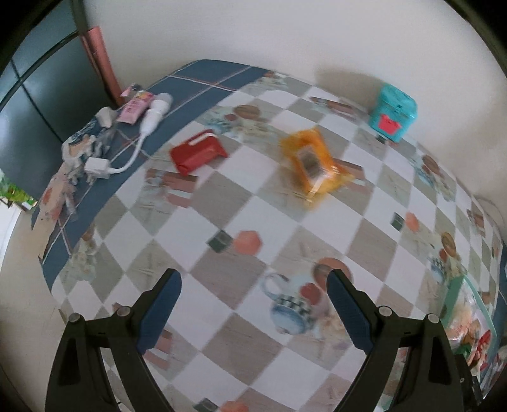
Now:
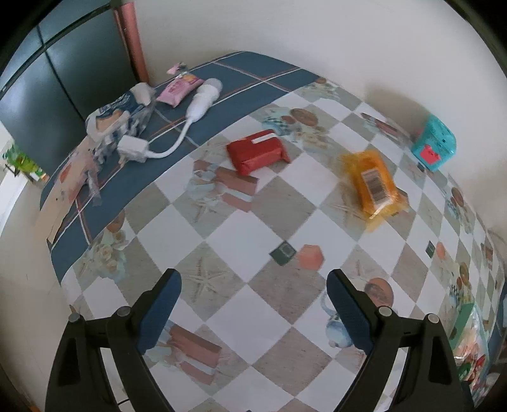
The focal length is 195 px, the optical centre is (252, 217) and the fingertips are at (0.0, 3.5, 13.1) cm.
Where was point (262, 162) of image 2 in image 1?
[199, 160]
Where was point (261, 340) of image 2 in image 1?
[205, 325]
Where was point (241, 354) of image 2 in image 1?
[189, 340]
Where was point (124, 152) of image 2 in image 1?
[90, 172]
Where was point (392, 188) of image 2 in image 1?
[329, 161]
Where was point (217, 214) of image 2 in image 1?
[163, 213]
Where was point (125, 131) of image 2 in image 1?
[89, 154]
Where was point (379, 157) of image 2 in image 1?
[317, 135]
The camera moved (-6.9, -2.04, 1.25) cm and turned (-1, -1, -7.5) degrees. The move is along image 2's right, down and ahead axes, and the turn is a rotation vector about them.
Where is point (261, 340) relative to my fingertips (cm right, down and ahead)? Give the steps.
Match in image 1: (205, 325)
Lens distortion: too large to triangulate
Depth ~ 16.9 cm
Right of the camera ~ 0.9 cm
Down from the camera ~ 12.4 cm
Offset = (right, down, depth) - fingertips = (0.9, 12.4, 16.9) - (0.0, 3.5, 13.1) = (0.9, 8.9, 3.8) cm
Would the fingertips close on that exact spot? no
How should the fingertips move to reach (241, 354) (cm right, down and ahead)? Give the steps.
Match in image 1: (189, 340)
Lens distortion: too large to triangulate
Depth ~ 16.2 cm
Right of the camera ~ -1.2 cm
Down from the camera ~ 13.8 cm
Offset = (right, down, depth) - fingertips = (-1.2, 13.8, 16.2) - (0.0, 3.5, 13.1) = (-1.2, 10.3, 3.1) cm
Would the fingertips close on that exact spot? no
